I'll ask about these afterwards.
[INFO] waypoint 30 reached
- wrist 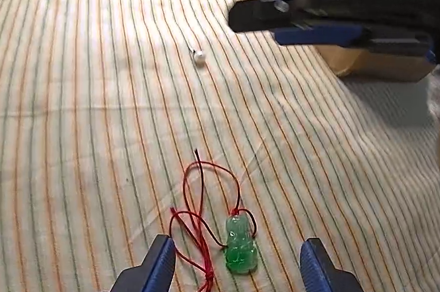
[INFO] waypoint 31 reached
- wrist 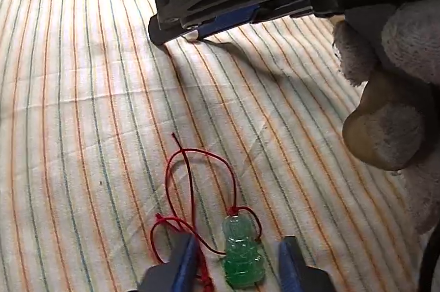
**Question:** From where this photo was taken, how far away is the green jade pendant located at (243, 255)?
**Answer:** 12.0 cm

